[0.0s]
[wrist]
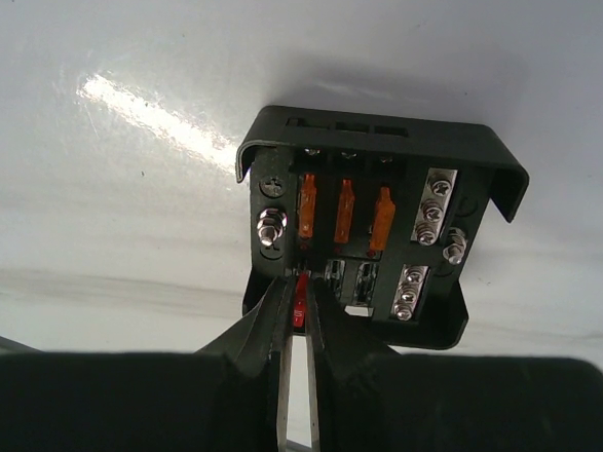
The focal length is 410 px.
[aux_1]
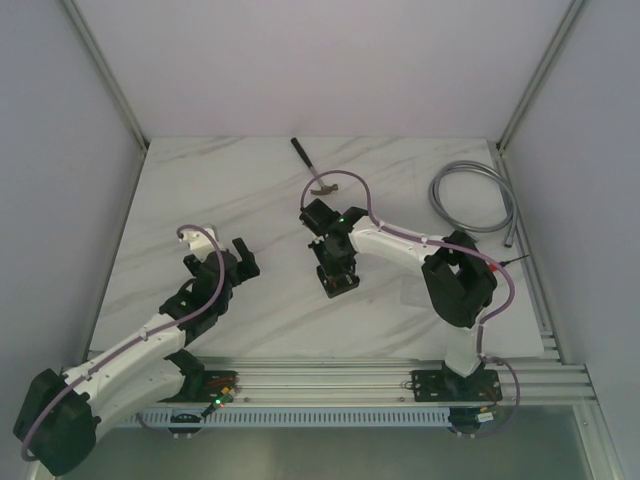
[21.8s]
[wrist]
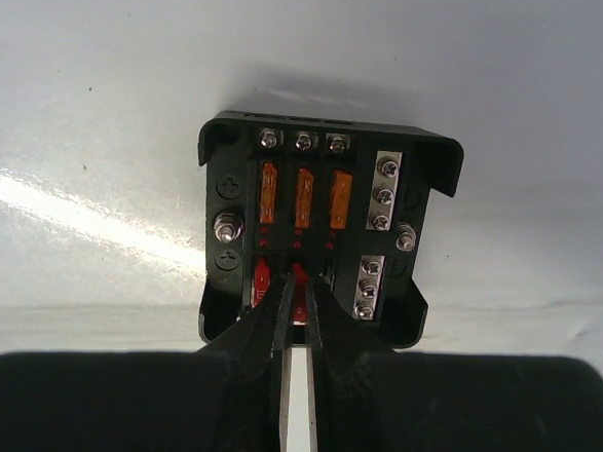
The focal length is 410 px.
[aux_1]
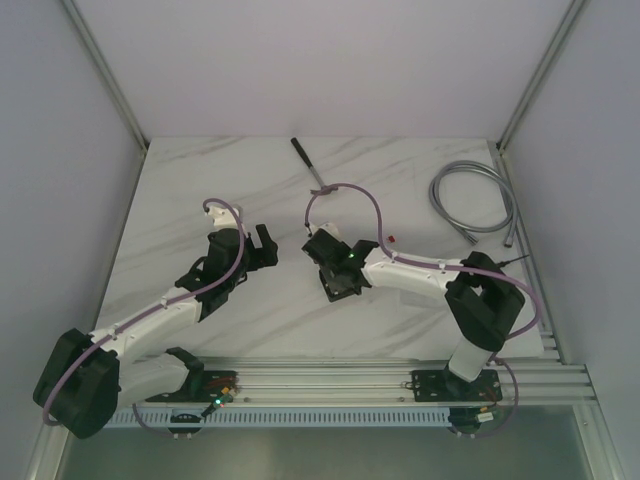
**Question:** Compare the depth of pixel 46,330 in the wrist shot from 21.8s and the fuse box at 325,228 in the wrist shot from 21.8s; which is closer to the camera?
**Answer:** The fuse box at 325,228 in the wrist shot from 21.8s, I think.

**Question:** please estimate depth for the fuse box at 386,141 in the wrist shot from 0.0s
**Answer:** That's 12.7 centimeters.

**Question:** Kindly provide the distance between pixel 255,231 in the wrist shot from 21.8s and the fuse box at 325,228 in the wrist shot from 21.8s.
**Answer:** roughly 2.5 centimeters

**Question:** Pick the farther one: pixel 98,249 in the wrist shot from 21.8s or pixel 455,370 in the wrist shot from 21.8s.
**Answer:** Pixel 98,249 in the wrist shot from 21.8s is the farther one.

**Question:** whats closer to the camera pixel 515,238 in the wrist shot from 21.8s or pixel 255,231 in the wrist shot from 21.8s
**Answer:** Pixel 255,231 in the wrist shot from 21.8s is closer to the camera.

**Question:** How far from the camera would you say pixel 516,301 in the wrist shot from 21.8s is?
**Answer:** About 20.0 centimeters from the camera.

